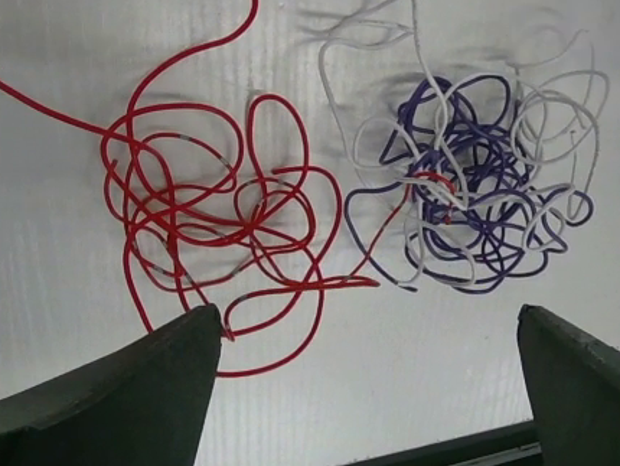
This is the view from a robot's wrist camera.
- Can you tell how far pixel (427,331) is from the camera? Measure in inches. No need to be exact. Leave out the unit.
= 11
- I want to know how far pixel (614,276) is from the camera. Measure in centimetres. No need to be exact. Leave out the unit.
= 31
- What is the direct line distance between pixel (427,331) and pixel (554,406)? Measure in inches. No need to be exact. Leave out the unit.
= 6
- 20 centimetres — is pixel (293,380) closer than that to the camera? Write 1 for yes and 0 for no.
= 0
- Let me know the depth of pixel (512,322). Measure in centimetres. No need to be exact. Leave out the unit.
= 29
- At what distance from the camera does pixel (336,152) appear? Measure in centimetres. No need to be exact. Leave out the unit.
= 23
